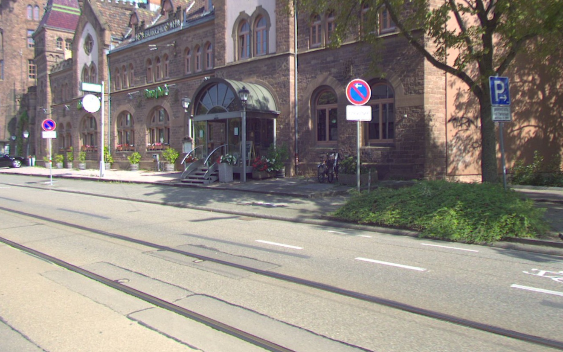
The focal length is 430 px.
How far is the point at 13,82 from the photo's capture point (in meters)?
48.8

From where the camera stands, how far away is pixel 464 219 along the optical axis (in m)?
7.87

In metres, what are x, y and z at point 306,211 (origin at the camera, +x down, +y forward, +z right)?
(0.89, 10.95, 0.63)

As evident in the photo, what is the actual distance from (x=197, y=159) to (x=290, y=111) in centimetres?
478

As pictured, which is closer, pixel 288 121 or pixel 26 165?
pixel 288 121

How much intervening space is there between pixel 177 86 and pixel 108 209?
13.1 meters

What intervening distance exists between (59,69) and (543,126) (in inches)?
1368

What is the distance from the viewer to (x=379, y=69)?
13.1 m

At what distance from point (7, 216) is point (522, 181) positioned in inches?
633

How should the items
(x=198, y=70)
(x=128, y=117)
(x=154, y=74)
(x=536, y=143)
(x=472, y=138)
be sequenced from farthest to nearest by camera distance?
1. (x=128, y=117)
2. (x=154, y=74)
3. (x=198, y=70)
4. (x=536, y=143)
5. (x=472, y=138)

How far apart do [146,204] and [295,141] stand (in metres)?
6.91

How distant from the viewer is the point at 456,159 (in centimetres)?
1521

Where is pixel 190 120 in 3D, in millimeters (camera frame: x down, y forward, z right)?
(-2525, 19592, -4225)

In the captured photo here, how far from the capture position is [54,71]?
35.8 m

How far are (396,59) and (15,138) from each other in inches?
1786

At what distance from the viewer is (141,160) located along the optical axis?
1065 inches

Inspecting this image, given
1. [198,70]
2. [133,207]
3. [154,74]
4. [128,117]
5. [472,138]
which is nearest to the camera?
[133,207]

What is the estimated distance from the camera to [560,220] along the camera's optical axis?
287 inches

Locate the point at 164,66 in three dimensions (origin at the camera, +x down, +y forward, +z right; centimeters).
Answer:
(-640, 2542, -705)

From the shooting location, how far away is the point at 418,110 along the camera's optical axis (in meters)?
14.7

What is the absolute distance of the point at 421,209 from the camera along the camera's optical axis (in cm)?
856

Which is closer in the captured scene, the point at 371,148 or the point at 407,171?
the point at 407,171
